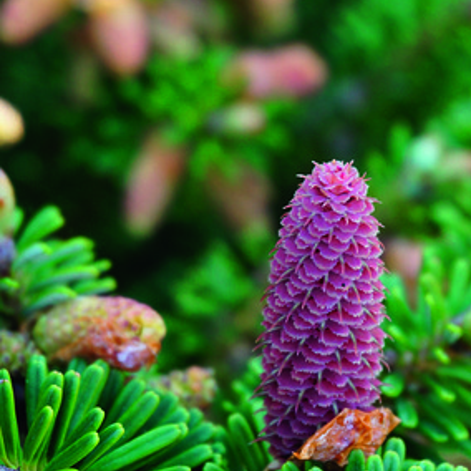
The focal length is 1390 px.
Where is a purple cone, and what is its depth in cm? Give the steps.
Pixel: (324, 309)
Edges: (297, 448), (340, 163)
Size in the image = √((340 − 297)² + (448 − 163)²) = 288 px
Physical size ≈ 5.1 cm
Depth = focal length × physical size / size in the image = 1390 × 5.1 / 288 = 24.6 cm
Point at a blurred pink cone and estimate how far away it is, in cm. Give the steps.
Pixel: (151, 183)
Edges: (136, 233), (163, 136)
Size in the image = √((163 − 136)² + (233 − 136)²) = 101 px
Physical size ≈ 2.7 cm
Depth = focal length × physical size / size in the image = 1390 × 2.7 / 101 = 37.2 cm
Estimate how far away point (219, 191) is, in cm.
40.0
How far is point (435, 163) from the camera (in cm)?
36.8
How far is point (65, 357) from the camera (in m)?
0.268
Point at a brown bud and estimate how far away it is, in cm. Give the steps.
Pixel: (101, 332)
Edges: (33, 327), (163, 335)
Size in the image = √((163 − 33)² + (335 − 327)²) = 130 px
Physical size ≈ 2.5 cm
Depth = focal length × physical size / size in the image = 1390 × 2.5 / 130 = 26.7 cm
